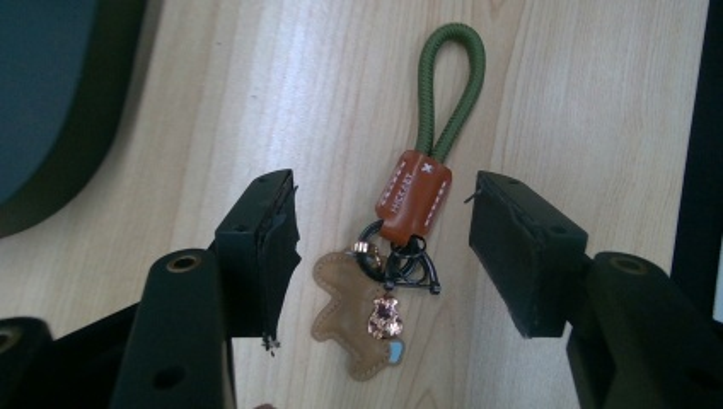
Looking at this photo, what's the depth of the tan leather bear-shaped charm at x=355, y=316 in cm? No need to be exact. Return JSON.

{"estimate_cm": 17}

Say which is nearer to the lens: the point at x=236, y=280 or the point at x=430, y=256. Return JSON.

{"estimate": "point at x=236, y=280"}

Give an estimate of the distance between the point at x=358, y=120 and the tan leather bear-shaped charm at x=355, y=316. Give it in cm. No need to be exact. Return JSON.

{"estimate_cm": 9}

Which lies at a shorter distance from the camera: the point at x=648, y=275 or the point at x=536, y=23? Return JSON.

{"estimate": "point at x=648, y=275"}

distance from the point at x=236, y=280 to the point at x=536, y=23 in cm? No need to be exact. Return JSON.

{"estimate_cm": 18}

Would you say the point at x=604, y=159 sits under 40 cm away from the camera? Return JSON.

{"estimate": true}

